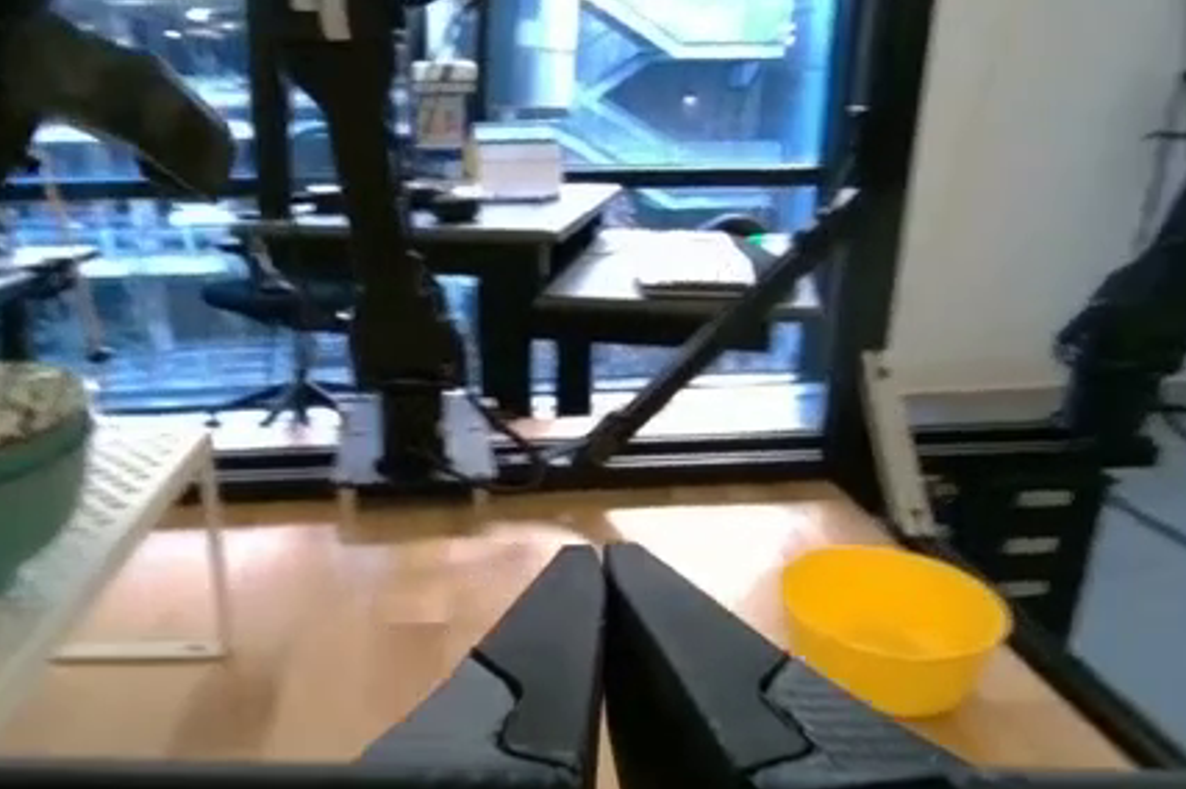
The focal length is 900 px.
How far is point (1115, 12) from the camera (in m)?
2.73
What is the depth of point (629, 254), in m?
1.40
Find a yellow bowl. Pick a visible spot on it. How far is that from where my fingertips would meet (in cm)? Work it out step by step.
Where the fingertips would meet: at (586, 589), depth ~ 11.0 cm
Yellow bowl: at (898, 618), depth ~ 52.5 cm
Forward = object depth - fingertip depth = 52.5 - 11.0 = 41.5 cm
Right of the fingertips ~ 22.2 cm
Down from the fingertips ~ 9.0 cm
Total distance = sqrt(forward**2 + right**2 + down**2) = sqrt(41.5**2 + 22.2**2 + 9.0**2) = 47.9 cm
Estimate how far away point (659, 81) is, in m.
3.21
